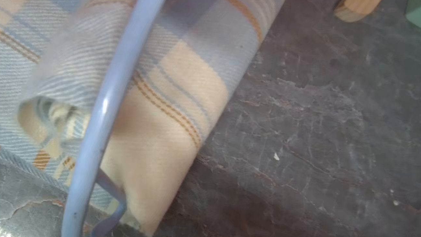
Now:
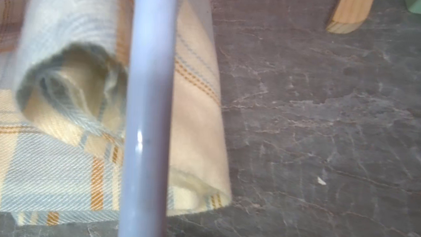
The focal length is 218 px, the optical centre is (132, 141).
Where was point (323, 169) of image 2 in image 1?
[281, 147]
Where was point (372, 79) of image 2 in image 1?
[349, 76]
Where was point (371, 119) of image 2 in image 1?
[333, 113]
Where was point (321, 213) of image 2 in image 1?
[267, 182]
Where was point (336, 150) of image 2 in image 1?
[297, 133]
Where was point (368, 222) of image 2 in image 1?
[296, 195]
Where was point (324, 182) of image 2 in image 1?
[278, 158]
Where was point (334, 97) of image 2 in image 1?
[313, 85]
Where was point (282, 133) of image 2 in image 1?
[261, 108]
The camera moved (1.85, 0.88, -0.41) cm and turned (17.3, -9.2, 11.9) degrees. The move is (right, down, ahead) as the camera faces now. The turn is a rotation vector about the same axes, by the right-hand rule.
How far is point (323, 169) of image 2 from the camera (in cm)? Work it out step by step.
Match in image 1: (281, 147)
Lens distortion: small
With the camera's turn undone = (281, 147) rotated by (-17.3, 9.2, -11.9) degrees = (351, 179)
Shift in x = 351 - 323 = 28 px
Pixels from centre = 351 - 132 = 219 px
Depth = (focal length × move right - pixels from centre × move ahead) / shift = (218 × 1.85 - 219 × (-0.41)) / 28 = (403.3 - (-89.79)) / 28 = 493.09 / 28 = 17.6 cm
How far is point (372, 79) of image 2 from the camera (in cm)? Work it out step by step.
Match in image 1: (349, 76)
Lens distortion: small, but non-square pixels can throw off triangulation
Depth ≈ 21.2 cm
